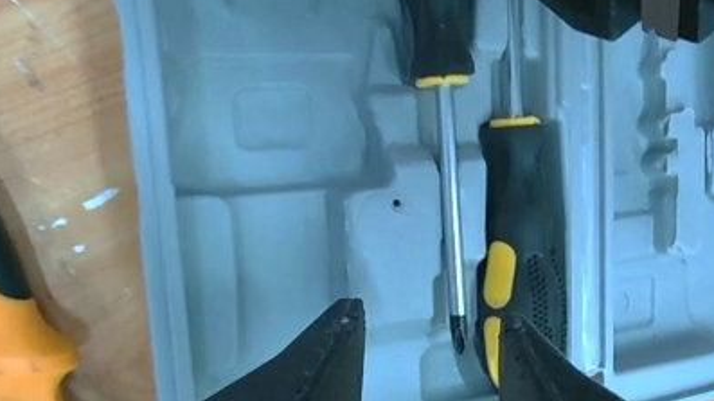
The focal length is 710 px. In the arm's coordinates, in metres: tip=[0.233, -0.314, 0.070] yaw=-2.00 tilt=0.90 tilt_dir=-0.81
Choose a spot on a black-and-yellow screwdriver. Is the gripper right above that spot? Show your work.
Black-and-yellow screwdriver: at (522, 267)
Spot straight below the gripper: (356, 293)
Error right in the image ≈ 0.045 m
Error up in the image ≈ 0.008 m
Image right, in the arm's axes = (cos(yaw), sin(yaw)) = (cos(-2.00), sin(-2.00)) = (-0.416, -0.909)
Image up, in the arm's axes = (-sin(yaw), cos(yaw)) = (0.909, -0.416)
Move = error right · image right + error up · image up = 0.045 · (-0.416, -0.909) + 0.008 · (0.909, -0.416) = (-0.011, -0.044) m
New position = tip + move = (0.233, -0.314) + (-0.011, -0.044) = (0.222, -0.358) m
Distance to move = √((-0.011)² + (-0.044)²) = 0.045 m
Lined up (within 0.02 m)? 0.045 ≥ 0.02, so no
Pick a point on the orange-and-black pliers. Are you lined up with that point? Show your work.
Orange-and-black pliers: at (18, 356)
Spot straight below the gripper: (356, 293)
Error right in the image ≈ -0.080 m
Error up in the image ≈ -0.009 m
Image right, in the arm's axes = (cos(yaw), sin(yaw)) = (cos(-2.00), sin(-2.00)) = (-0.416, -0.909)
Image up, in the arm's axes = (-sin(yaw), cos(yaw)) = (0.909, -0.416)
Move = error right · image right + error up · image up = -0.080 · (-0.416, -0.909) + (-0.009) · (0.909, -0.416) = (0.025, 0.076) m
New position = tip + move = (0.233, -0.314) + (0.025, 0.076) = (0.258, -0.238) m
Distance to move = √(0.025² + 0.076²) = 0.080 m
Lined up (within 0.02 m)? 0.080 ≥ 0.02, so no
